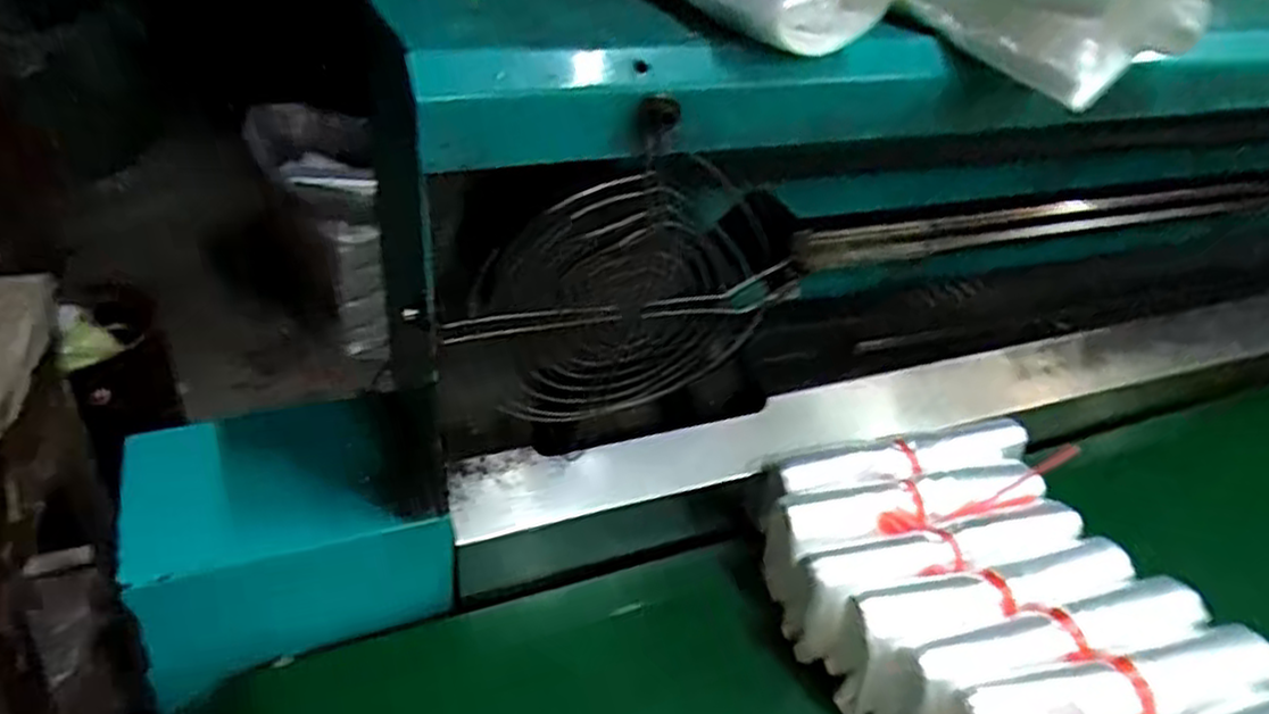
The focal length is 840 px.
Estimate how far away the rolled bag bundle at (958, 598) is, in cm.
51.8
